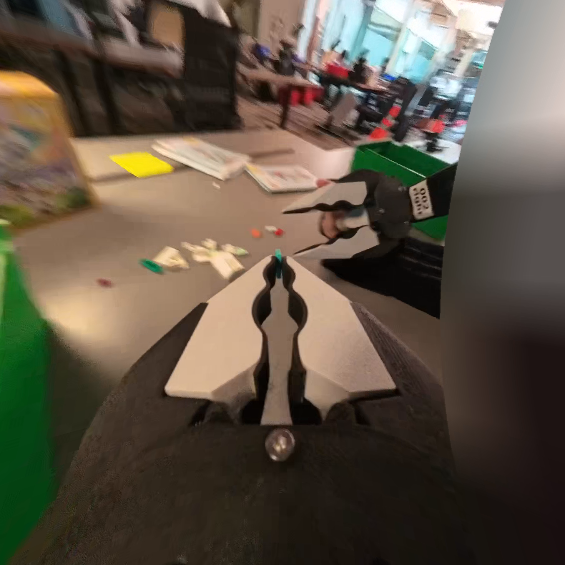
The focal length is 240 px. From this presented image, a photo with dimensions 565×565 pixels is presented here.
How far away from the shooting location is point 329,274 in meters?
0.37

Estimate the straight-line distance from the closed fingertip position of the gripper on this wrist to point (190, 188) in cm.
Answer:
38.8

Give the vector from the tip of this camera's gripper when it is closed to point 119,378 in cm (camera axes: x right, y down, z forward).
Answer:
(-14.6, 10.1, 5.9)

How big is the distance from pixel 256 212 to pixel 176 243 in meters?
0.16

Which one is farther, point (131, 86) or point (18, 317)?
point (131, 86)

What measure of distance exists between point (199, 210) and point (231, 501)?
427mm

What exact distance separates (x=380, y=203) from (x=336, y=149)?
3977 mm

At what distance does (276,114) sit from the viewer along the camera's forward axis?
438.0 centimetres

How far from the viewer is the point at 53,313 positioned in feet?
0.78

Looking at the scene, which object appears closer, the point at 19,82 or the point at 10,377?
the point at 10,377

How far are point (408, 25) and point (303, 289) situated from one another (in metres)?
7.56

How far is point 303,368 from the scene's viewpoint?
0.232 feet

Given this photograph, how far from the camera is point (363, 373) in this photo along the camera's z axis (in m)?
0.07

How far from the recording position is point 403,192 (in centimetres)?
28.1

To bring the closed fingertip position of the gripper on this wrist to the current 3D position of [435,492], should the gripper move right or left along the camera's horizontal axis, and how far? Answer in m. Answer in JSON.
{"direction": "right", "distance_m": 0.028}

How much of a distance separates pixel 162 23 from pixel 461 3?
19.078 feet

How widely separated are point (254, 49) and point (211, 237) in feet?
15.06

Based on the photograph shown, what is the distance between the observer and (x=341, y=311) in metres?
0.09

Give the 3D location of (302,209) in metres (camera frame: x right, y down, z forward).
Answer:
(0.020, -0.072, 0.232)

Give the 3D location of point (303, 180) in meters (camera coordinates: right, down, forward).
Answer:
(0.051, -0.252, 0.586)

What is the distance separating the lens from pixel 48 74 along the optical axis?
3165 mm

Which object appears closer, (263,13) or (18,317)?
(18,317)

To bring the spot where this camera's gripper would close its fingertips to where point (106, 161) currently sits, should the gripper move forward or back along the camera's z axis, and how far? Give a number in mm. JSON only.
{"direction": "forward", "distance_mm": 305}

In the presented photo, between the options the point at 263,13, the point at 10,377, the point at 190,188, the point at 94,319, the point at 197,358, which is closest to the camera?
the point at 197,358

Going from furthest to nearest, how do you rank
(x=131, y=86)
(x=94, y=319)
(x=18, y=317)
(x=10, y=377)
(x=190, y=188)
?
1. (x=131, y=86)
2. (x=190, y=188)
3. (x=94, y=319)
4. (x=18, y=317)
5. (x=10, y=377)

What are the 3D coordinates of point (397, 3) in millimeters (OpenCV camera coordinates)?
(2315, -5624, 4787)

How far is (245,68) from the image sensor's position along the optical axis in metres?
2.58
